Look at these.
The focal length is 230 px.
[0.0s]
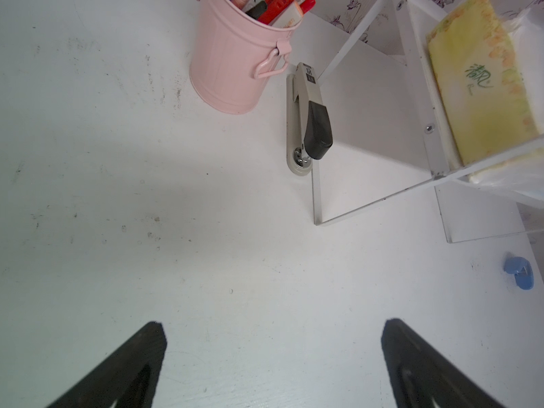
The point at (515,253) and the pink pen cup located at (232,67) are 0.68 metres apart.
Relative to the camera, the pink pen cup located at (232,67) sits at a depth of 0.23 metres.
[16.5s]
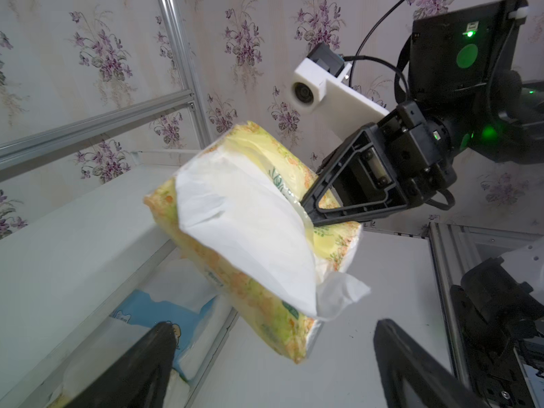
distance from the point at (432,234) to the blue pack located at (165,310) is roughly 0.68 metres
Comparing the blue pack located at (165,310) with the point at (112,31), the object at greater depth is the point at (112,31).
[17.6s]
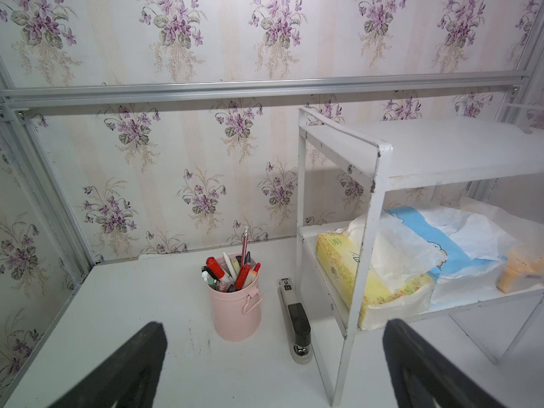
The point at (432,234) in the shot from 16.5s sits 0.63 metres from the camera.
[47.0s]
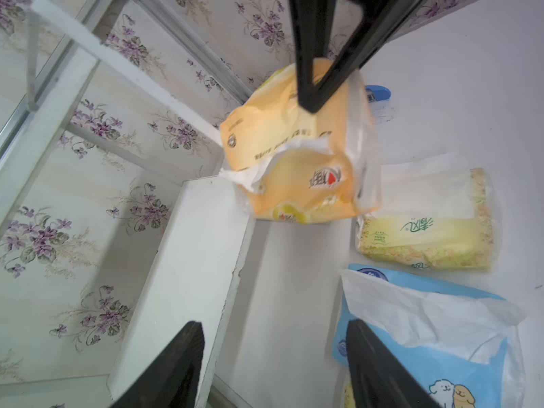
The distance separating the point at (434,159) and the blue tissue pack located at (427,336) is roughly 0.18 metres.
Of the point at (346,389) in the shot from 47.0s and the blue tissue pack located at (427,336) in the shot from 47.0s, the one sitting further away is the point at (346,389) in the shot from 47.0s.
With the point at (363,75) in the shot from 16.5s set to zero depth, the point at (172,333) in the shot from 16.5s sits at -0.47 metres.
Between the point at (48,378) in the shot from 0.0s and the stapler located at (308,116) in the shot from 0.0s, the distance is 0.32 metres.
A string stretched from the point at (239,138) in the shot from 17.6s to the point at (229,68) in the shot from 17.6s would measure 0.14 metres.
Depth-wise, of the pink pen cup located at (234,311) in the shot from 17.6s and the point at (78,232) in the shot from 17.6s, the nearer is the pink pen cup located at (234,311) in the shot from 17.6s.
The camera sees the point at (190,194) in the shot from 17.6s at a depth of 0.59 metres.
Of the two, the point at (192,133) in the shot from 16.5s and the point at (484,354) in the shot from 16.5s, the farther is the point at (192,133) in the shot from 16.5s.
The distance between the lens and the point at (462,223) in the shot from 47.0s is 0.22 metres.
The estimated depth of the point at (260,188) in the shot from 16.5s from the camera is 0.13 metres.
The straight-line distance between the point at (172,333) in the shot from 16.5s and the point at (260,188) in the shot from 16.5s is 0.08 metres.
